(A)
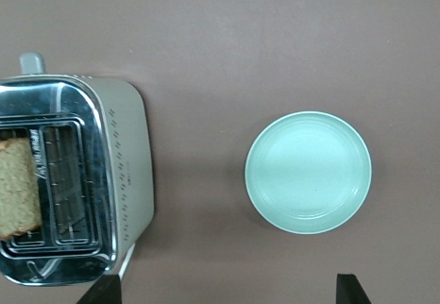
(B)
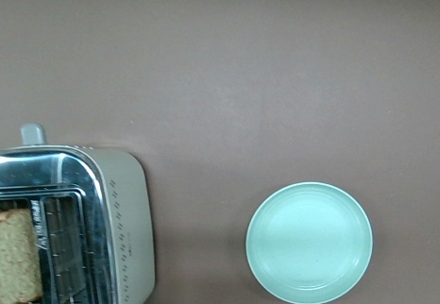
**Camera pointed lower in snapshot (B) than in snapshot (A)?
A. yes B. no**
B

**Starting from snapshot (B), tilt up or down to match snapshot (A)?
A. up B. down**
B

